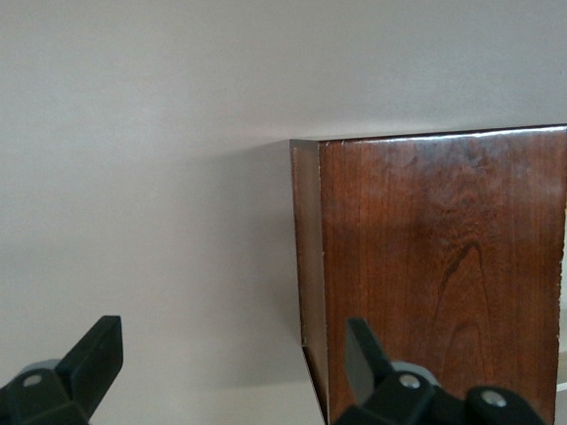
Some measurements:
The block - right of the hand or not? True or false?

True.

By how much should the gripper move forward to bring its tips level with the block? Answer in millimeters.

Approximately 226 mm.

